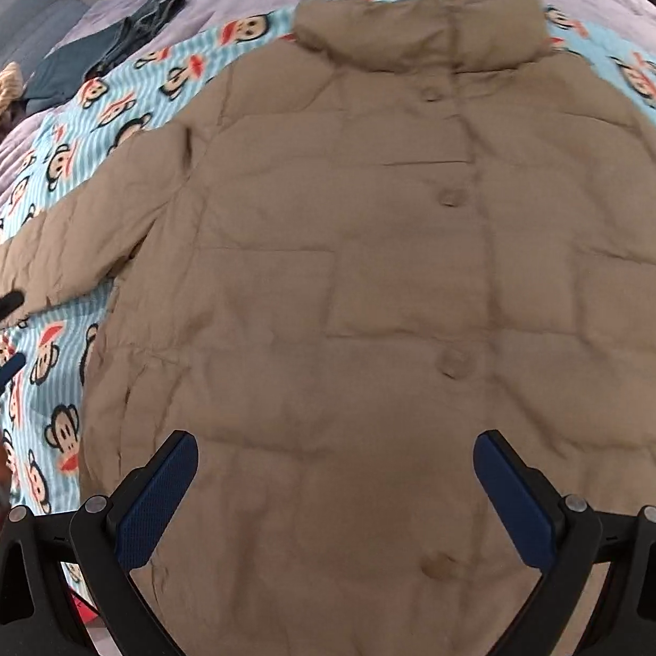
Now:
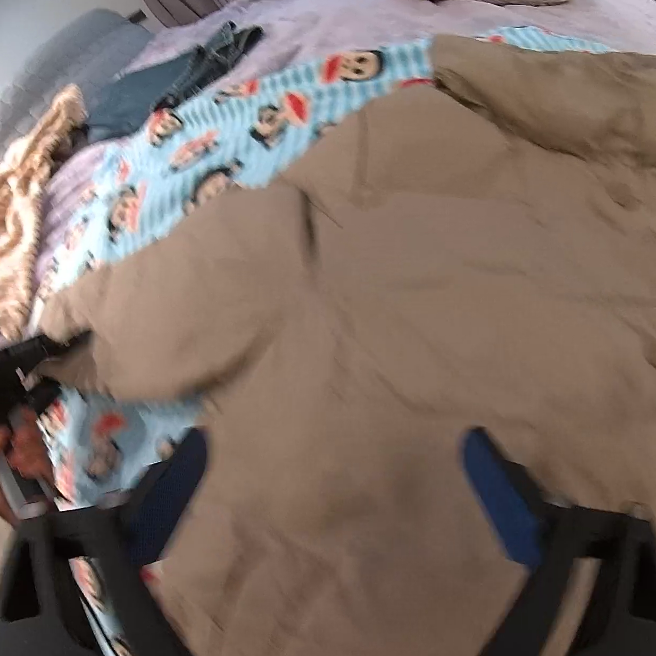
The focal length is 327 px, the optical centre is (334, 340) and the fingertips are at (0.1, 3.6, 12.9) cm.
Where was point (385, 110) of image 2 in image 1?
[246, 63]
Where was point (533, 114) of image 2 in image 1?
[355, 47]
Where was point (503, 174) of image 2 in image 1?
[326, 93]
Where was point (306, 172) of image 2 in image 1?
[189, 113]
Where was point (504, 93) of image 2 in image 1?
[335, 37]
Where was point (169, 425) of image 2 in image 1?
[93, 313]
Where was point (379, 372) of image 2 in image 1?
[222, 228]
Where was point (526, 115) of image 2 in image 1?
[350, 49]
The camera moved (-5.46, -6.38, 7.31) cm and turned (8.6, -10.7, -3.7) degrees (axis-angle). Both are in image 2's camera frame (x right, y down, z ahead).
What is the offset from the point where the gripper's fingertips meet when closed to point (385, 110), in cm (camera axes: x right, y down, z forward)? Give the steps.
In image 1: (246, 63)
Lens distortion: too large to triangulate
Depth ≈ 18.2 cm
Right of the camera ≈ 3.5 cm
Down from the camera ≈ -15.7 cm
Offset = (right, down, depth) − fingertips = (3.5, -15.7, 18.2) − (0.1, 3.6, 12.9) = (3.4, -19.3, 5.3) cm
Would closing now pinch that exact spot? no
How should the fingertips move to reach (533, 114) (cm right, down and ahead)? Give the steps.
In image 1: (355, 47)
Lens distortion: too large to triangulate
Depth ≈ 13.8 cm
Right of the camera ≈ 12.4 cm
Down from the camera ≈ -14.1 cm
Offset = (right, down, depth) − fingertips = (12.4, -14.1, 13.8) − (0.1, 3.6, 12.9) = (12.3, -17.7, 0.9) cm
Would closing now pinch that exact spot? no
